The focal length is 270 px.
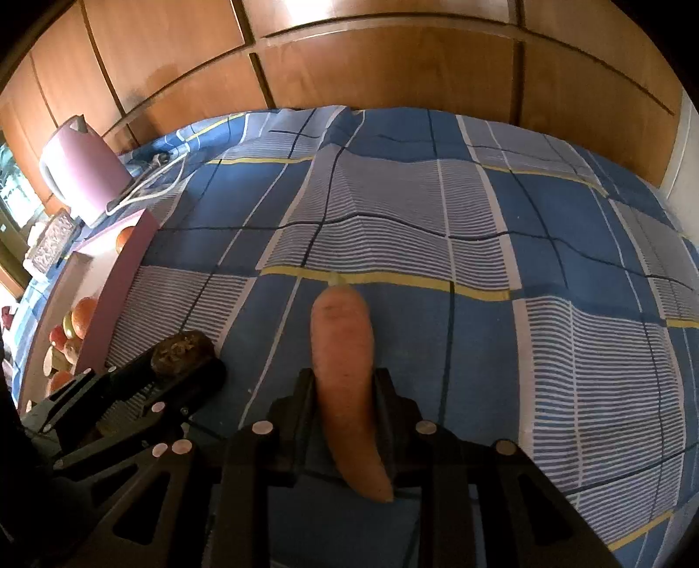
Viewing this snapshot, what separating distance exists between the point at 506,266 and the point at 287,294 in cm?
13.8

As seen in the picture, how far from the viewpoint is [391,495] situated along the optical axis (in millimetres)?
88

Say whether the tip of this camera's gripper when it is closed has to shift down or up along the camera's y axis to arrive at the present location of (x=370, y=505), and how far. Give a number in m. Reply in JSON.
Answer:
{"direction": "down", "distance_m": 0.049}

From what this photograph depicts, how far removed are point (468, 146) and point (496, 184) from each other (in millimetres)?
86

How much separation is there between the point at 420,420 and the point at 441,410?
3.3 cm

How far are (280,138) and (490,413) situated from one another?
1.083 feet

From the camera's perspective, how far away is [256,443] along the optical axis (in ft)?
0.22

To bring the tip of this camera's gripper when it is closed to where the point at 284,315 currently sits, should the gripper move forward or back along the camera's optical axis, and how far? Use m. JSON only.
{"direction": "forward", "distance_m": 0.025}

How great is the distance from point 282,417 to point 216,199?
25.3cm

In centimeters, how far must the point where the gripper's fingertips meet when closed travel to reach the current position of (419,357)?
3.8

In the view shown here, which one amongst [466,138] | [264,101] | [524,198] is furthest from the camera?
[264,101]

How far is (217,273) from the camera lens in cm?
18.7

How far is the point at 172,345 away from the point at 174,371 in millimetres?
16

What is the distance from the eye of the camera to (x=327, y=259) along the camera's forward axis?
17.4cm

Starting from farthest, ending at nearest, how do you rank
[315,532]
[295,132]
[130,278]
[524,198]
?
[295,132]
[130,278]
[524,198]
[315,532]

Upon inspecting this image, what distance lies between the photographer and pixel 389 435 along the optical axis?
0.08 metres

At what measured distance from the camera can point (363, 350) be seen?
118 mm

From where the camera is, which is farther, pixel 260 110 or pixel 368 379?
pixel 260 110

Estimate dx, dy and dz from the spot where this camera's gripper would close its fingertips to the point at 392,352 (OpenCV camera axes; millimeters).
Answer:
(23, -13, 3)

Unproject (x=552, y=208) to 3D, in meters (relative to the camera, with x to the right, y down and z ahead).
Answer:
(0.168, -0.078, 0.157)

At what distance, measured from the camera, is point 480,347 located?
0.12 m

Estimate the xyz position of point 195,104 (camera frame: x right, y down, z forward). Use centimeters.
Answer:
(-27.6, -37.3, 33.8)

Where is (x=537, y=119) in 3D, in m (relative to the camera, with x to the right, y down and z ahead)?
(0.292, -0.280, 0.250)

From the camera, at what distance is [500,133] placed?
0.798 ft

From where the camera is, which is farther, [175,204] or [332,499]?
[175,204]

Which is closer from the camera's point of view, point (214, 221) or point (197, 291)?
point (197, 291)

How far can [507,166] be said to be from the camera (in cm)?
20.5
